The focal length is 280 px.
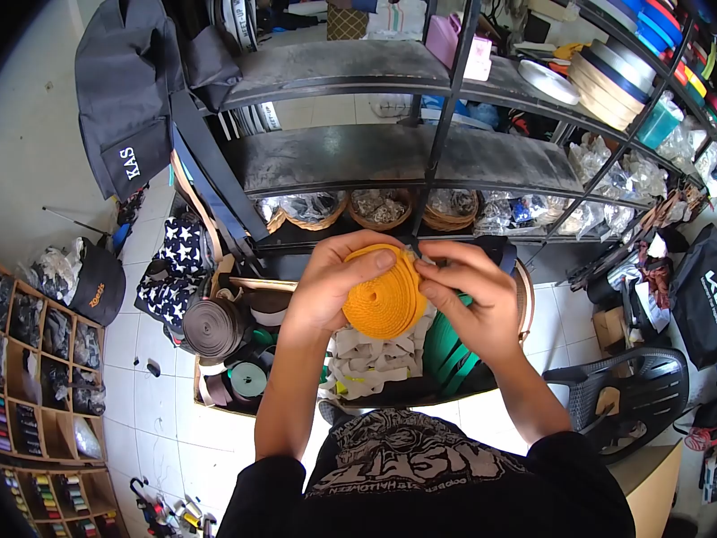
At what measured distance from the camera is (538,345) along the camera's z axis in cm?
136.3

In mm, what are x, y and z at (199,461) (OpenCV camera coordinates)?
(-925, 1078, 1079)

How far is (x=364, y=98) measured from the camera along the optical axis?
2.447 metres

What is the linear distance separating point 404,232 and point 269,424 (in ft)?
2.384

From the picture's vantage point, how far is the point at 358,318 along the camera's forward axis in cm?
25.6

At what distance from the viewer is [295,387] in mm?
284

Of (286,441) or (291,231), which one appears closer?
(286,441)

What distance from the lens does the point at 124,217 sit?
5.797 ft

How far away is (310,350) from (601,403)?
1612 mm

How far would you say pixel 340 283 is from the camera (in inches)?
8.97

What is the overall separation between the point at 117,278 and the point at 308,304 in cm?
239.0

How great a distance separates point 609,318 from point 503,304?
6.032 feet

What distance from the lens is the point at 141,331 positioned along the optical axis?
1414mm

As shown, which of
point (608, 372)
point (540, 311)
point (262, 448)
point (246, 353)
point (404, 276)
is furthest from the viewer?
point (540, 311)

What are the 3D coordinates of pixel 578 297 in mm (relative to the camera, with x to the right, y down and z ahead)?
(1567, 196, 1501)

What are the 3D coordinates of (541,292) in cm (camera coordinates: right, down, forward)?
(116.5, 14.6, 147.4)

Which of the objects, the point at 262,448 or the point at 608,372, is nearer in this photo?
the point at 262,448

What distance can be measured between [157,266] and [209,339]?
0.709 m

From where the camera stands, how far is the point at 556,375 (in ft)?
3.546

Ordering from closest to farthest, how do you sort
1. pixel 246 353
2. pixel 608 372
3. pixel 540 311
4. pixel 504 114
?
1. pixel 246 353
2. pixel 608 372
3. pixel 540 311
4. pixel 504 114

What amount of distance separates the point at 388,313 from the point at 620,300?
2016mm

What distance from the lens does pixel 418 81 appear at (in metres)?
0.392

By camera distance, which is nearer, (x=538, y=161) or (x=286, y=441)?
(x=286, y=441)
